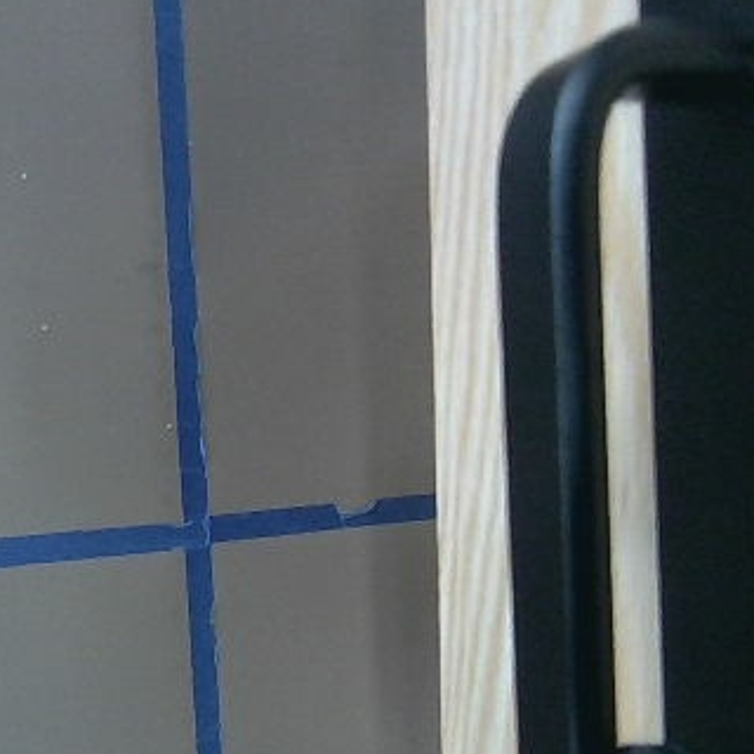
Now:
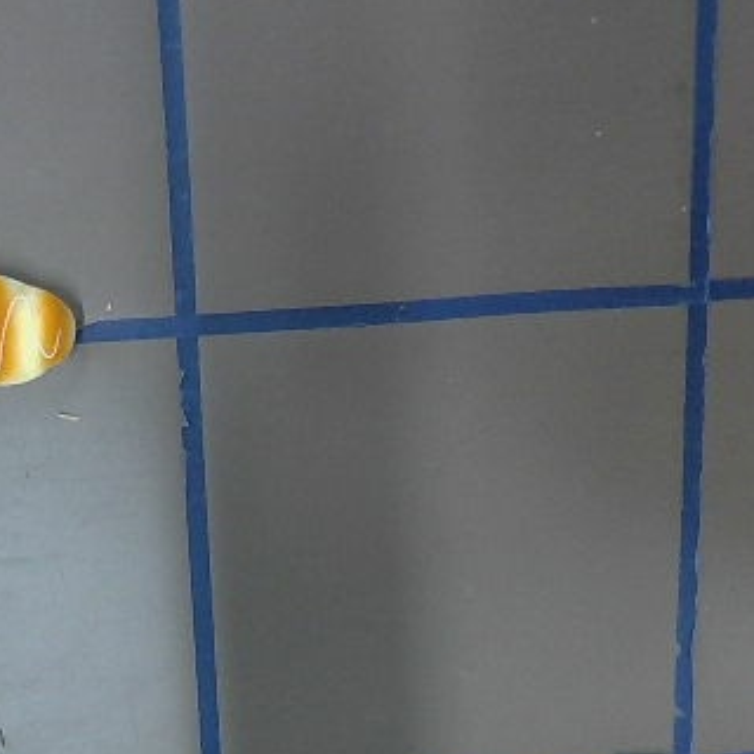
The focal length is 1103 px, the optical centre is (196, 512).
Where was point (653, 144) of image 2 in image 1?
[121, 342]
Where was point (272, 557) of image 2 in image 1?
out of view
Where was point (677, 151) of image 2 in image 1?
[153, 351]
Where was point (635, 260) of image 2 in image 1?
[110, 494]
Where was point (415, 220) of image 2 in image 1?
out of view
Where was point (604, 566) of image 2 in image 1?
out of view
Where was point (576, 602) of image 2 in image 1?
out of view
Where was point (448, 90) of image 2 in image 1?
out of view
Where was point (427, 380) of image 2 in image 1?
out of view
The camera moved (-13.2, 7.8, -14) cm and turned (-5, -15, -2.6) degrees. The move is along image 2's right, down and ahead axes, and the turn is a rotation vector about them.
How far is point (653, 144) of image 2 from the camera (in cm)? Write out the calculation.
Match in image 1: (121, 342)
Lens distortion: small
Corrected for the turn = (121, 342) rotated by (5, 15, 2.6) degrees = (424, 241)
Parallax in x = 424 - 653 = -229 px
Pixels from centre = 424 - 196 = 228 px
Depth = (focal length * move right - pixels from centre * move ahead) / parallax = (1103 * (-13.2) - 228 * (-14)) / (-229) = (-14559.6 - (-3192)) / (-229) = -11367.6 / (-229) = 49.6 cm
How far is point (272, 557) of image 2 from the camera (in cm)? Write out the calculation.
Match in image 1: out of view, so can't triangulate
Depth by eye: about 52.8 cm
